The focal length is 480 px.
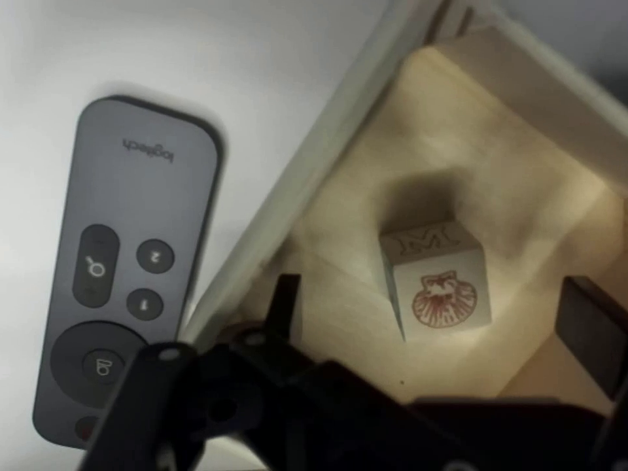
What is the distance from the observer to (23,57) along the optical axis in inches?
6.14

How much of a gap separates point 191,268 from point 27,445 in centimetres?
10.9

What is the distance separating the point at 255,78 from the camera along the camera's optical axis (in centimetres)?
16.0

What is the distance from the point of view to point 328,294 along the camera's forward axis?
0.19 m

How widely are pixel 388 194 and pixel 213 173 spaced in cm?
6.2

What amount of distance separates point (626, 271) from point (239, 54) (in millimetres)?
161

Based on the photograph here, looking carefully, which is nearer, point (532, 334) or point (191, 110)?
point (191, 110)

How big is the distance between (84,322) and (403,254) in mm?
119

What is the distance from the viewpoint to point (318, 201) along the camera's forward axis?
0.572ft

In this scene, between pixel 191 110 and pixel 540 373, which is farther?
pixel 540 373

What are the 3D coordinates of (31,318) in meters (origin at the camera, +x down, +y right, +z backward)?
(0.031, -0.106, -0.185)

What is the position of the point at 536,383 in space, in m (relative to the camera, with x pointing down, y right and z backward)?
(0.059, 0.089, -0.188)

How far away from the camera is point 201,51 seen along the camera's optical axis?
157 mm

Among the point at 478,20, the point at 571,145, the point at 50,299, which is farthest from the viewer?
the point at 50,299

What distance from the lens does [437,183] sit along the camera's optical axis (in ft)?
0.57

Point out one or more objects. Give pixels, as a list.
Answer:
- wooden box (543, 108)

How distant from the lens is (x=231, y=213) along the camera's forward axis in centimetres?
17.5

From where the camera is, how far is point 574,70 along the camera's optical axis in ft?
0.34
